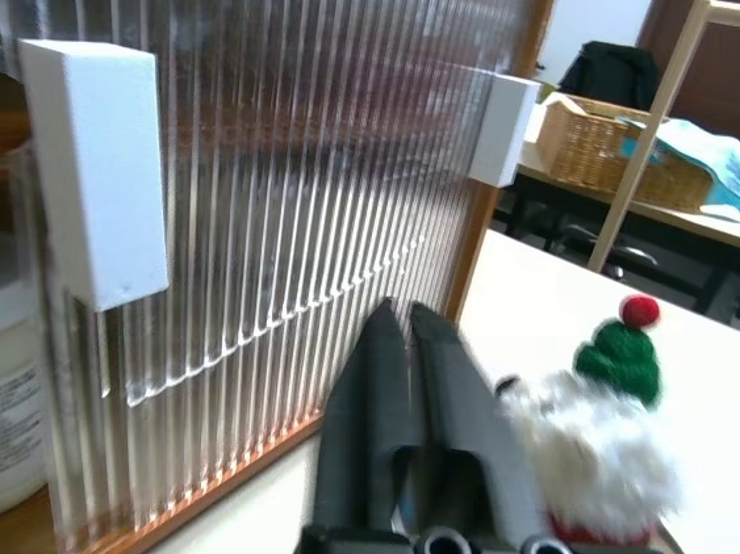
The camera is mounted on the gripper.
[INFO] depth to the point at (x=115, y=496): 7.2 in
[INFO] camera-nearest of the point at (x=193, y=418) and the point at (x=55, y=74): the point at (x=55, y=74)
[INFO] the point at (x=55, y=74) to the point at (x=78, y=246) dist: 1.3 in
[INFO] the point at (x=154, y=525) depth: 8.1 in
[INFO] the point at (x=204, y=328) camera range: 7.1 in
